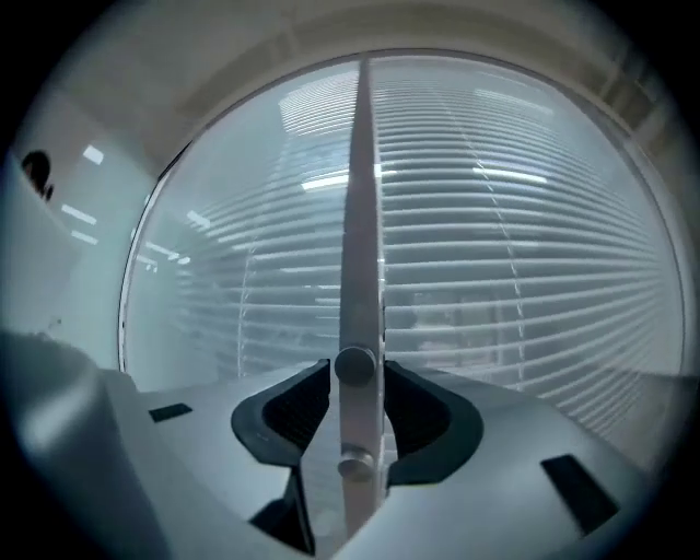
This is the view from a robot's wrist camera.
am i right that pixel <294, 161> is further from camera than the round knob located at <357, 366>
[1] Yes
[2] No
1
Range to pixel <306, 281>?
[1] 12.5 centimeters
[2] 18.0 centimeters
2
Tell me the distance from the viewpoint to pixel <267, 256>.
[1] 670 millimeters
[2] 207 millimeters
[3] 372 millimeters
2
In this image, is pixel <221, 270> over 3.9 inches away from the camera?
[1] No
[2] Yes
2
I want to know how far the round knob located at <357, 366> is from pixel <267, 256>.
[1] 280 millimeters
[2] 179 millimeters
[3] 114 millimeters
2
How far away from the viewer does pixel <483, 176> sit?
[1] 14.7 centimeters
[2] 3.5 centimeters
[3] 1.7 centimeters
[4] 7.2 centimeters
1
